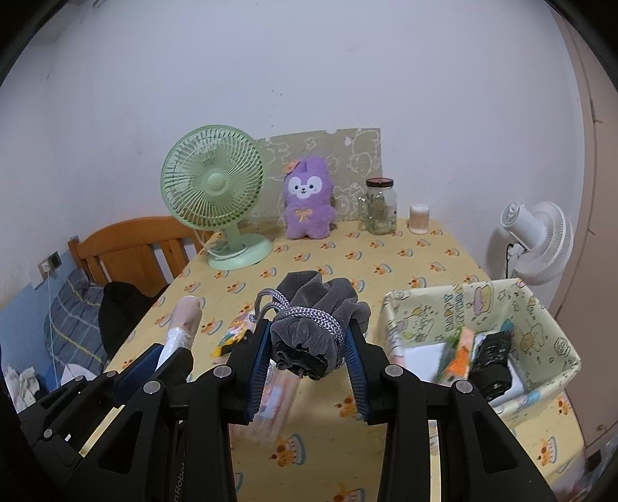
### The point at [177, 138] is how far from the camera? Answer in cm. Roughly is fine. Just the number.
60

### is the point at [321, 330] further away than 5 cm from cam
(yes/no)
yes

### Could you work out the distance between the point at [133, 215] and the point at [448, 105]? Answer in cm. Roughly is fine. Just the number.
116

### how far away is the point at [448, 105] from the camera in this shot
Answer in cm. Roughly is fine. Just the number.
49

### Who's farther from the camera here, the point at [337, 345] or the point at [121, 244]?
point at [121, 244]

### checking depth order, the point at [250, 387] or the point at [133, 215] nearer the camera?
point at [250, 387]

### What is the true 3D distance from the point at [337, 345] to the point at [177, 138]? Answer in cm. Roughly is fine. Just the number.
79

